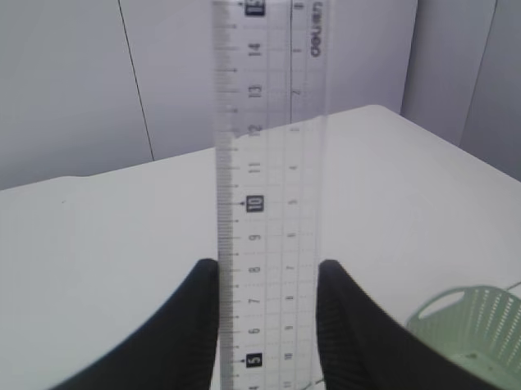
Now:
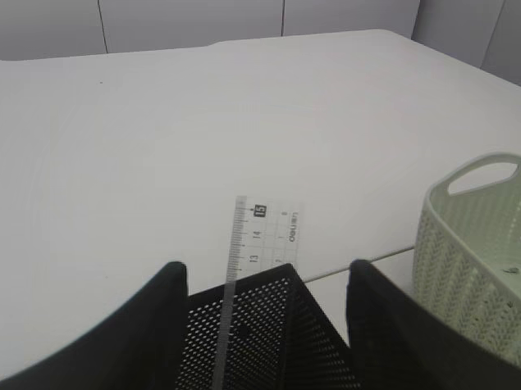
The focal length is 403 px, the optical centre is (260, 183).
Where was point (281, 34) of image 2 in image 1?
[292, 120]
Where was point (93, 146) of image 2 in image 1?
[168, 263]
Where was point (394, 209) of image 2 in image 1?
[390, 307]
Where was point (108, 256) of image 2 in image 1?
hidden
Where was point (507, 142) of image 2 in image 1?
[476, 234]
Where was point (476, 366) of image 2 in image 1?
on the gripper
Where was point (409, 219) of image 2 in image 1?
[401, 316]
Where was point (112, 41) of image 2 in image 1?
[157, 145]
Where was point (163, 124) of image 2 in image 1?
[214, 236]
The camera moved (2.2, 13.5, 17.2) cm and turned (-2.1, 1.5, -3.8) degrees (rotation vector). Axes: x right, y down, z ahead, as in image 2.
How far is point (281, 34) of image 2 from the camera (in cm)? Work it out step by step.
Same point in image 1: (292, 120)
Lens distortion: small
With the camera's turn undone = (292, 120) rotated by (2.1, -1.5, 3.8) degrees = (286, 107)
Disparity in y = 107 − 34 = 73 px
Pixels from centre = 107 − 183 = -76 px
Depth = (focal length × move down − pixels from centre × move ahead) ÷ disparity = (403 × 13.5 − (-76) × 17.2) ÷ 73 = (5440.5 − (-1307.2)) ÷ 73 = 6747.7 ÷ 73 = 92.4 cm
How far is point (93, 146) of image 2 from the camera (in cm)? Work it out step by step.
Same point in image 1: (168, 263)
Lens distortion: small
With the camera's turn undone = (168, 263) rotated by (2.1, -1.5, 3.8) degrees = (153, 242)
Disparity in y = 242 − 146 = 96 px
Pixels from centre = 242 − 183 = 59 px
Depth = (focal length × move down − pixels from centre × move ahead) ÷ disparity = (403 × 13.5 − 59 × 17.2) ÷ 96 = (5440.5 − 1014.8) ÷ 96 = 4425.7 ÷ 96 = 46.1 cm
